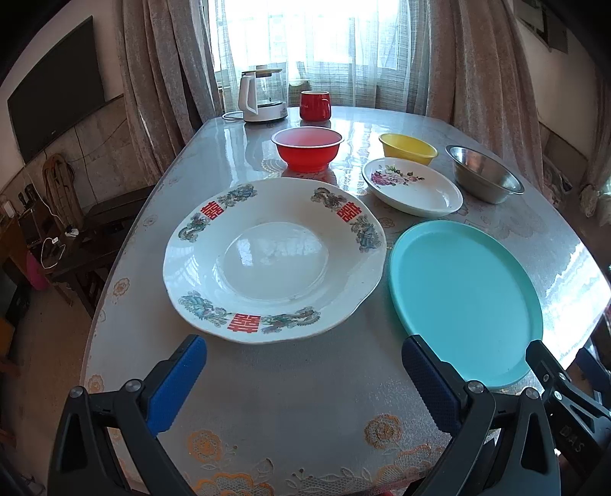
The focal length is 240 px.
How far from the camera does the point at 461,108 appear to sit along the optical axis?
2.411 feet

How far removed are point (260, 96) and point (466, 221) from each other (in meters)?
0.629

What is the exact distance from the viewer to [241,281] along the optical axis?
203 millimetres

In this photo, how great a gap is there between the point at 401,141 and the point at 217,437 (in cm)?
52.9

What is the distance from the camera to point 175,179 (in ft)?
1.216

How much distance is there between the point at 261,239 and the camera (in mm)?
238

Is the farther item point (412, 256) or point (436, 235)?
point (436, 235)

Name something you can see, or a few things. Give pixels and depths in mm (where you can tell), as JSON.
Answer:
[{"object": "steel bowl", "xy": [483, 173]}, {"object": "white kettle", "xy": [264, 95], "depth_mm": 557}, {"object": "red mug", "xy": [314, 105], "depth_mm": 519}, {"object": "low dark bench", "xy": [96, 236]}, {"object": "floral oval dish", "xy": [412, 186], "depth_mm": 318}, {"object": "teal plate", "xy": [464, 301], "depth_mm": 187}]

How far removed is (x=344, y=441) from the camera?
12.3cm

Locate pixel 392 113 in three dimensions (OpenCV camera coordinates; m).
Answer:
(0.340, -0.577, 0.709)

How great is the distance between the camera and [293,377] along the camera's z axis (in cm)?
15.6

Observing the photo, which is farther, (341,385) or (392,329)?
(392,329)

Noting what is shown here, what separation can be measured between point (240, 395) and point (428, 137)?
72.4cm

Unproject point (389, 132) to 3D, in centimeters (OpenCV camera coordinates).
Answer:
(23.0, -35.7, 52.5)

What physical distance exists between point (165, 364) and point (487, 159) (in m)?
0.562

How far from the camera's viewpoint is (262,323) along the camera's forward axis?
0.498 feet

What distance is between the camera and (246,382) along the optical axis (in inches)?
6.01

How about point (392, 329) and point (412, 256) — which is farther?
point (412, 256)
